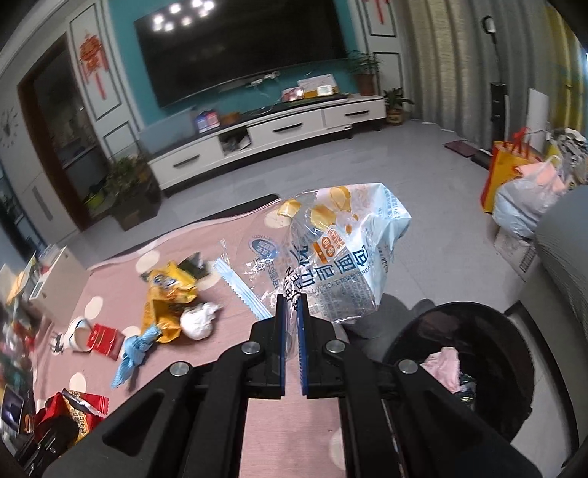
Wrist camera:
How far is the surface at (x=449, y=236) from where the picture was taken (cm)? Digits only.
85.3
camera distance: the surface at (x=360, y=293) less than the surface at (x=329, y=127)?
yep
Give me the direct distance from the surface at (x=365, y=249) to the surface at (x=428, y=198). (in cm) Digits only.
116.8
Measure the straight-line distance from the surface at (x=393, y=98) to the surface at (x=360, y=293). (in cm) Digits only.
243.2
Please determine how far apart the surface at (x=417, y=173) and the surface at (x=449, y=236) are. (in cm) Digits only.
57.7
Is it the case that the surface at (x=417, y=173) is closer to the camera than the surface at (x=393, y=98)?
yep
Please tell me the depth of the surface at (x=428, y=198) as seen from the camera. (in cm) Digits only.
107.5
